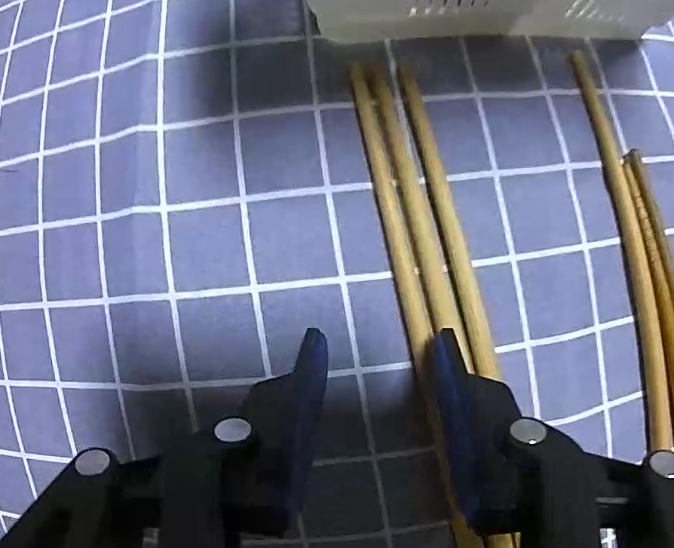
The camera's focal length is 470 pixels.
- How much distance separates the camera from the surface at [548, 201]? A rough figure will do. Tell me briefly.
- The surface at [548, 201] sits about 14 centimeters away.
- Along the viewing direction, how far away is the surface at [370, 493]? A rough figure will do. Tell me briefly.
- Its depth is about 13 centimeters.
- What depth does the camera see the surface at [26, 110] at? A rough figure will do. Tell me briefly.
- It's about 15 centimeters away.
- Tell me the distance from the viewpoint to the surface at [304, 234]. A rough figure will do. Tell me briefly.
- Roughly 14 centimeters.
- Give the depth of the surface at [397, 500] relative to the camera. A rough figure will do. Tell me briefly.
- It's roughly 13 centimeters from the lens.
